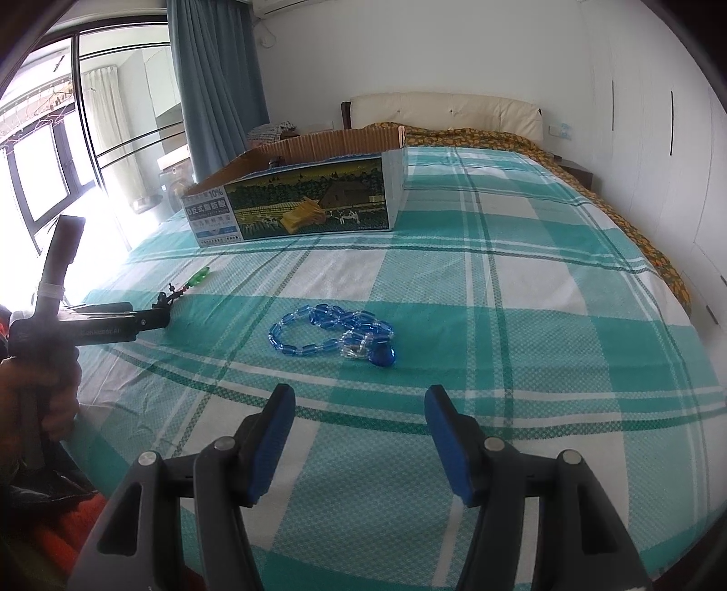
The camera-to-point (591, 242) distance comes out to 231 millimeters.
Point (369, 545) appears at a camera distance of 89 millimeters.
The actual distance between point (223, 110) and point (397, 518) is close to 2251 millimeters.
